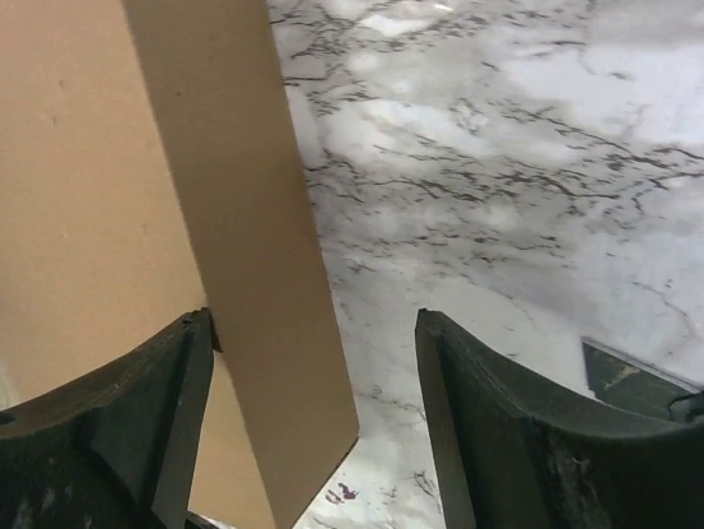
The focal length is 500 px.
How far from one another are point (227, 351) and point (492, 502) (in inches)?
3.77

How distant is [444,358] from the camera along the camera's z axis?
11.1 cm

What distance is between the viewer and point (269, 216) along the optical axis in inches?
6.68

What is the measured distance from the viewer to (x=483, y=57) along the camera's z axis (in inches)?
5.64

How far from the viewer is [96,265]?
16.8cm

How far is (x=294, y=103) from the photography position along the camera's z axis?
0.18 metres

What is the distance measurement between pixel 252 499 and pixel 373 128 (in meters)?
0.13

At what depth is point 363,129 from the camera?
0.17 metres

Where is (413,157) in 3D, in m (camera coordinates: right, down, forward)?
(0.020, -0.035, 0.164)

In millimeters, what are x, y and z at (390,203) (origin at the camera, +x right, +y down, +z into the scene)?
(13, -21, 174)

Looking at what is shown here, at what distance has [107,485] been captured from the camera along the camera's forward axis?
75 mm

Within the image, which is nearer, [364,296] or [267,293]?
[267,293]

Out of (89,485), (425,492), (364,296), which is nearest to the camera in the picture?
(89,485)

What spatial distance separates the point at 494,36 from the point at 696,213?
0.07 metres

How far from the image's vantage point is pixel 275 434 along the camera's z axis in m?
0.17

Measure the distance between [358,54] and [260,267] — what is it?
7.6 cm

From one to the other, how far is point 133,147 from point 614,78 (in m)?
0.13

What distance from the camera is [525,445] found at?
6.4 centimetres

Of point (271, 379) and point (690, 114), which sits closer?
point (690, 114)

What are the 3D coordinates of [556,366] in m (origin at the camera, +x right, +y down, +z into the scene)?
(0.068, 0.034, 0.167)

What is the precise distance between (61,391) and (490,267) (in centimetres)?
12.7

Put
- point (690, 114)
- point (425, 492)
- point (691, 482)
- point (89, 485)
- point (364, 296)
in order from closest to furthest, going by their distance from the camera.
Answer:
point (691, 482) < point (89, 485) < point (690, 114) < point (364, 296) < point (425, 492)

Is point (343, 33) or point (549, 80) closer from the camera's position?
point (549, 80)
